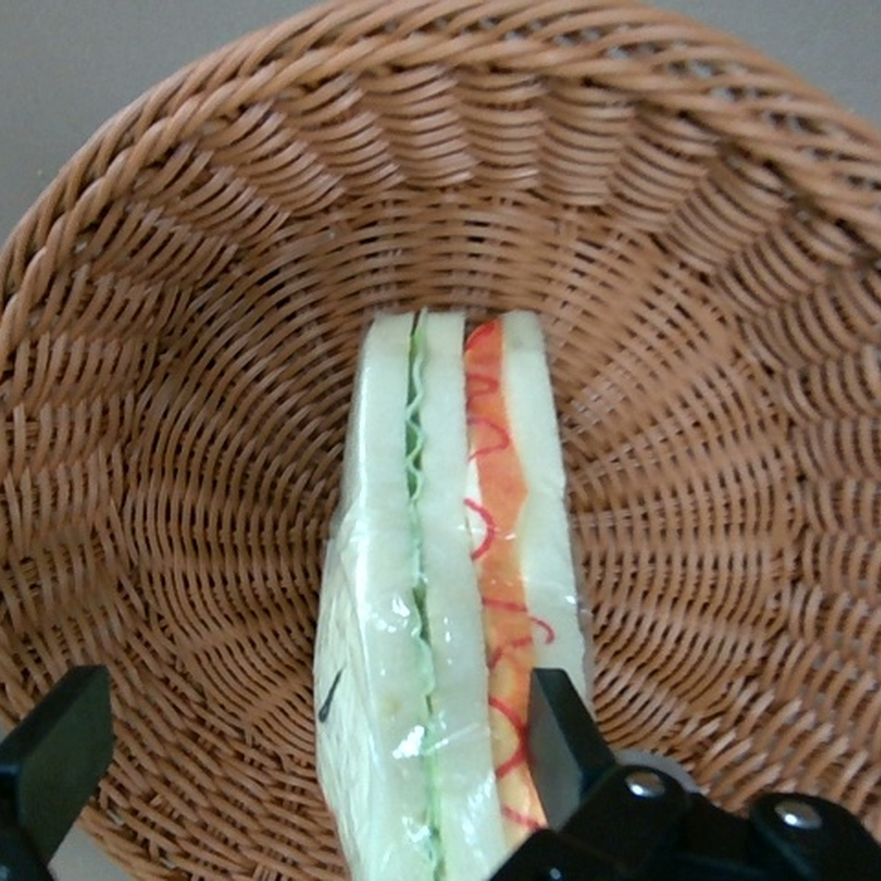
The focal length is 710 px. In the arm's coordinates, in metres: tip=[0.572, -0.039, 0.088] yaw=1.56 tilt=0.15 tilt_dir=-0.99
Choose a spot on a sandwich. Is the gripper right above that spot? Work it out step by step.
Sandwich: at (452, 608)
Spot straight below the gripper: (328, 668)
Gap right in the image ≈ 0.029 m
Gap up in the image ≈ 0.019 m
Image right, in the arm's axes = (cos(yaw), sin(yaw)) = (cos(1.56), sin(1.56)) = (0.011, 1.000)
Image up, in the arm's axes = (-sin(yaw), cos(yaw)) = (-1.000, 0.011)
Move = gap right × image right + gap up × image up = 0.029 × (0.011, 1.000) + 0.019 × (-1.000, 0.011) = (-0.019, 0.029) m
Goal = tip + move = (0.572, -0.039) + (-0.019, 0.029) = (0.553, -0.010) m
Distance to move = √((-0.019)² + 0.029²) = 0.035 m
Lined up (within 0.02 m)? 0.035 ≥ 0.02, so no
